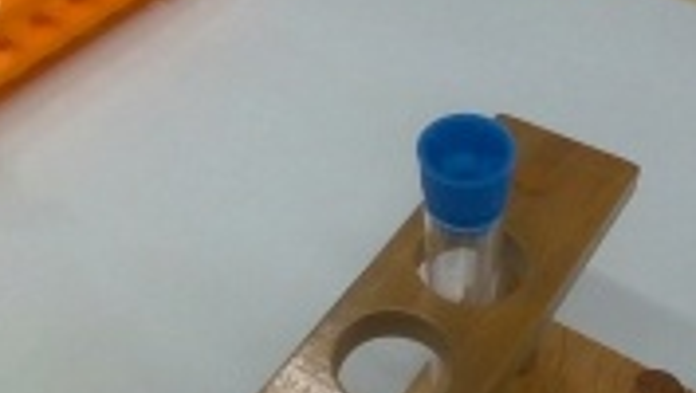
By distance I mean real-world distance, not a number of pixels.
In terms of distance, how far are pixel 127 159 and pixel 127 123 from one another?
22mm

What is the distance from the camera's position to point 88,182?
0.327 meters

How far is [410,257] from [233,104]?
18.6cm

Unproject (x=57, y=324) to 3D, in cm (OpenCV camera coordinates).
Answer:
(-9.8, 4.3, 28.1)

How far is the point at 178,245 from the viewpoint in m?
0.304

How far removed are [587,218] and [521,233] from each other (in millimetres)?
15

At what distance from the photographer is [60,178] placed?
0.329 m

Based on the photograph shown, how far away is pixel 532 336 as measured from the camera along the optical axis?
7.06 inches

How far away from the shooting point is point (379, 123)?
1.132ft

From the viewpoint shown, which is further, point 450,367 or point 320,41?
point 320,41

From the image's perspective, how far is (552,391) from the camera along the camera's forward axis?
0.245 m

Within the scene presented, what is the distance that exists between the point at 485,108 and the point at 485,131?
19.7 centimetres

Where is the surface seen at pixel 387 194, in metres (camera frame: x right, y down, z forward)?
(0.013, -0.001, 0.318)

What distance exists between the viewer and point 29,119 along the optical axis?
1.162 feet

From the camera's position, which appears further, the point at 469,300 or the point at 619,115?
the point at 619,115

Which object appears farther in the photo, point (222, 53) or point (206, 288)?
point (222, 53)

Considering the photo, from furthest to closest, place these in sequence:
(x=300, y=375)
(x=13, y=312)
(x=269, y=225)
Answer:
1. (x=269, y=225)
2. (x=13, y=312)
3. (x=300, y=375)

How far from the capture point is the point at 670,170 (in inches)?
12.67

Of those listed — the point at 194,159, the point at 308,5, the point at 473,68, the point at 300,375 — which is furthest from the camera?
the point at 308,5

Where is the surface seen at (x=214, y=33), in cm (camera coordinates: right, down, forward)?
(-6.3, -7.6, 39.2)

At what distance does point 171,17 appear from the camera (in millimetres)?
402

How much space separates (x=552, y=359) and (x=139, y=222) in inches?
5.89

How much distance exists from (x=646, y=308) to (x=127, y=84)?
222 mm
